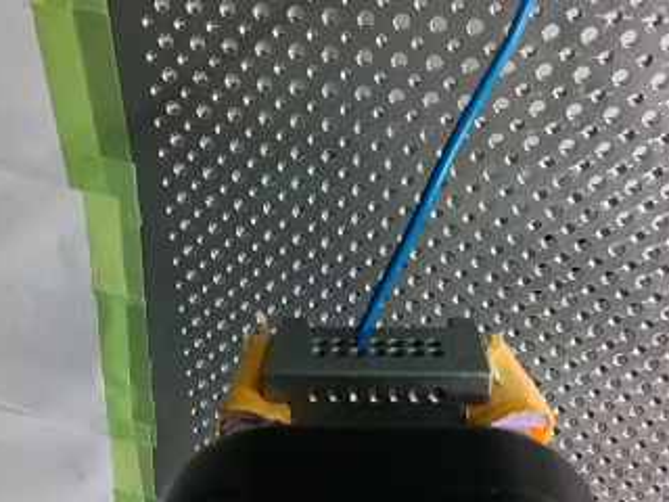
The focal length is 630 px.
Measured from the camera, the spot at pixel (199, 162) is 42 centimeters away.
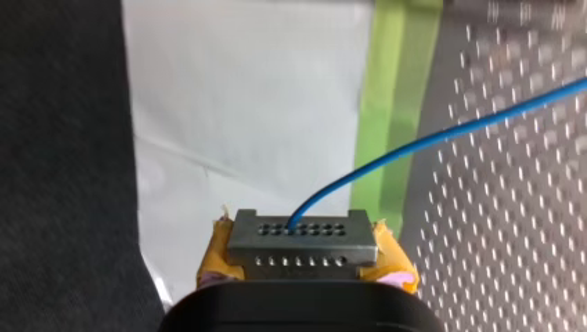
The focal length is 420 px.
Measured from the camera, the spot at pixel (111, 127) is 50 centimeters away.
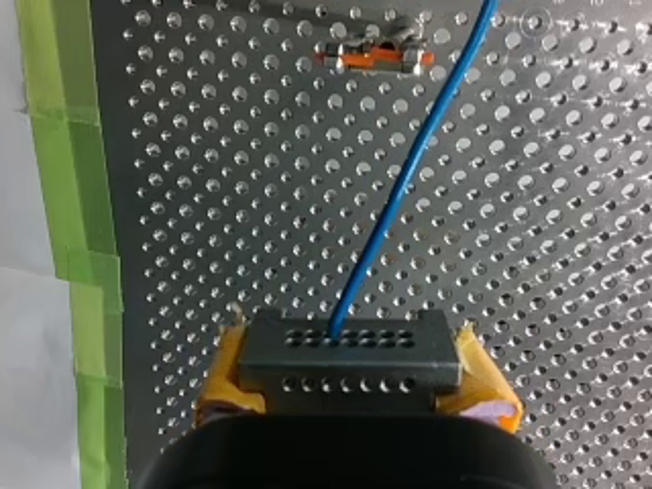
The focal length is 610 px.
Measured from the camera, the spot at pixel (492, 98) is 36 centimeters away.
